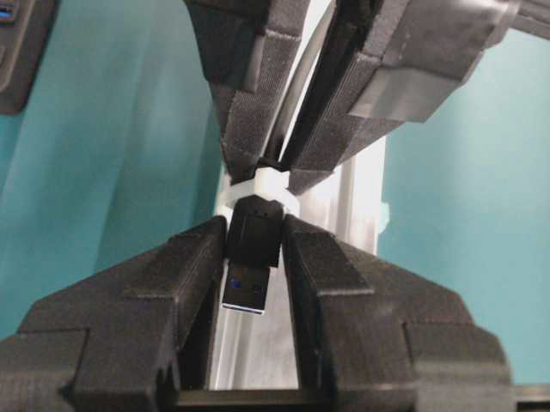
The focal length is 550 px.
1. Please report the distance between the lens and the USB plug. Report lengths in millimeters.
159 millimetres.
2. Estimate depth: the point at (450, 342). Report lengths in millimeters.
72 millimetres.
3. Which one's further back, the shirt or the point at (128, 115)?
Not visible.
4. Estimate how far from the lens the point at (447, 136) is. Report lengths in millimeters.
239 millimetres.
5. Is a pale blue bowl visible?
No.
